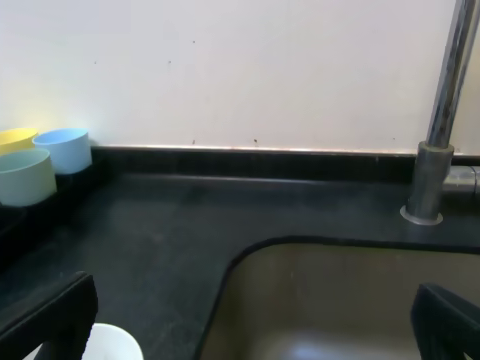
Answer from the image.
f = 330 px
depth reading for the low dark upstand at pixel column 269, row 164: 504 mm
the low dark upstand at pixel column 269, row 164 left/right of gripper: right
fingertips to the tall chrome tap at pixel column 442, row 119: 363 mm
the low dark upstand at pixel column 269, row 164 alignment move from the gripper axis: right by 11 mm, down by 137 mm
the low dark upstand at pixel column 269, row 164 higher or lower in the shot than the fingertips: higher
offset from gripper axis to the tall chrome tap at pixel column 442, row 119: right by 206 mm, down by 36 mm
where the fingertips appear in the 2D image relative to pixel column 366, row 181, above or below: below
